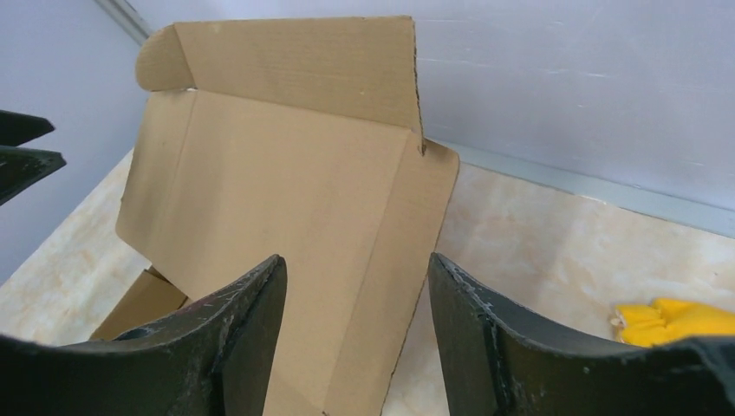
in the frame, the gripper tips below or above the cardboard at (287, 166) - below
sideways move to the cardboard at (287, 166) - left 54 millimeters
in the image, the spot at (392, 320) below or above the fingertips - below
